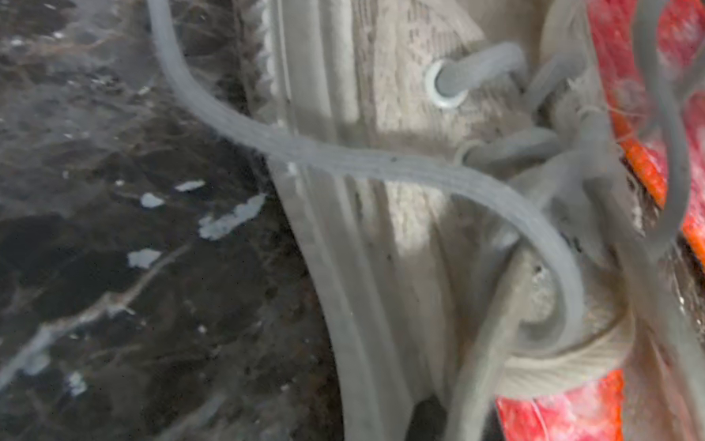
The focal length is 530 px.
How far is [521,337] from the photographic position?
0.100 metres

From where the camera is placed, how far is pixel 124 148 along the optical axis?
0.146 meters

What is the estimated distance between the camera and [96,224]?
143mm

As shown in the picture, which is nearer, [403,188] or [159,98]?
[403,188]

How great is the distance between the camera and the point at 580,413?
11.7cm

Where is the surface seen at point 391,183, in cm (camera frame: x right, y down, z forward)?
(0.7, -0.6, 9.3)

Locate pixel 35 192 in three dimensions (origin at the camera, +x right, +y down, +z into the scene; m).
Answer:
(-0.072, -0.008, 0.140)

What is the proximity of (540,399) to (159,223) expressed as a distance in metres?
0.099

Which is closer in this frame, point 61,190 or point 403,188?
point 403,188

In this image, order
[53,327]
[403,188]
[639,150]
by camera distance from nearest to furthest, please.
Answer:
[403,188] < [53,327] < [639,150]

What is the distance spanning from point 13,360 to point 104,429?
2.4 cm

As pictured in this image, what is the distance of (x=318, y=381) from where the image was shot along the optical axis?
0.155 metres

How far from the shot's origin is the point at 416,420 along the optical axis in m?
0.092

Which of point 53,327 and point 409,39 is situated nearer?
point 409,39

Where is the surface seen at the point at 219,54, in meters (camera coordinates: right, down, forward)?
(-0.037, -0.045, 0.154)

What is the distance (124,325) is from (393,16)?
0.313 ft

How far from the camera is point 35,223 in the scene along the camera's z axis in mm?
140

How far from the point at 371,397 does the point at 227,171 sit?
0.235ft

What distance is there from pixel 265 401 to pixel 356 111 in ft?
0.277

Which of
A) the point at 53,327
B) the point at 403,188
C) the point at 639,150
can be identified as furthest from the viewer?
the point at 639,150

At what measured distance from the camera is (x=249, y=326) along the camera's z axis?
151mm

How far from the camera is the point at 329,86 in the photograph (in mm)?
99
